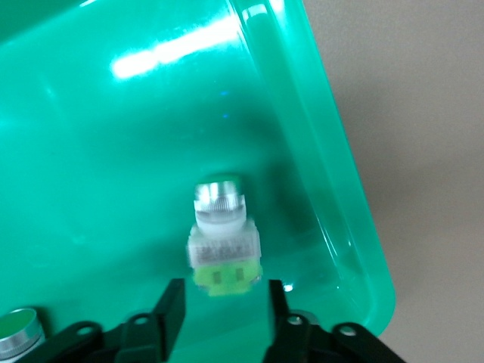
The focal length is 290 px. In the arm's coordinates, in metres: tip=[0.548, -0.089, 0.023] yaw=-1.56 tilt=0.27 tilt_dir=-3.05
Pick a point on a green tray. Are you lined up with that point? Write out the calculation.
Green tray: at (133, 100)
Going straight down, the gripper lands at: (225, 295)
Gap right in the picture ≈ -0.046 m
Gap up in the picture ≈ 0.104 m
Picture right, in the arm's axes = (cos(yaw), sin(yaw)) = (cos(-1.56), sin(-1.56)) = (0.011, -1.000)
Picture up, in the arm's axes = (-sin(yaw), cos(yaw)) = (1.000, 0.011)
Move = gap right * picture right + gap up * picture up = -0.046 * (0.011, -1.000) + 0.104 * (1.000, 0.011) = (0.103, 0.047) m
New position = tip + move = (0.548, -0.089) + (0.103, 0.047) = (0.651, -0.042) m
Distance to move = sqrt(0.103^2 + 0.047^2) = 0.113 m
Lined up (within 0.02 m)? 0.113 >= 0.02, so no
